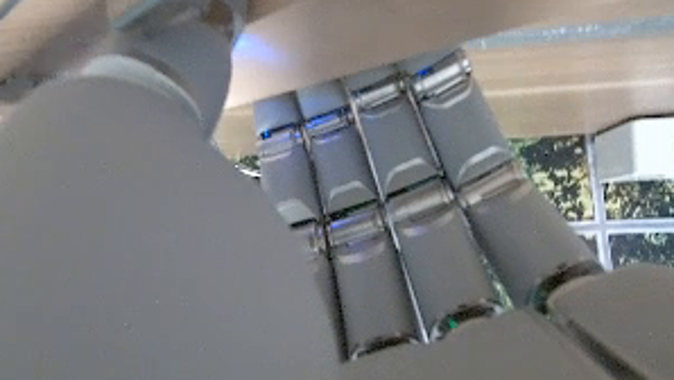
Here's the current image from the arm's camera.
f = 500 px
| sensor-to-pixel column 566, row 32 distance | 0.270 meters |
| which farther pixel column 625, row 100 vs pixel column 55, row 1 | Pixel column 625, row 100 |
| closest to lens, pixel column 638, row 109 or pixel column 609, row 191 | Pixel column 638, row 109 |
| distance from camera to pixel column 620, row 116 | 0.472 meters |
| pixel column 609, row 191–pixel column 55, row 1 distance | 0.521 meters |
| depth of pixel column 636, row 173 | 0.464 meters |
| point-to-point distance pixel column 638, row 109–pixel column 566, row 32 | 0.224 meters |
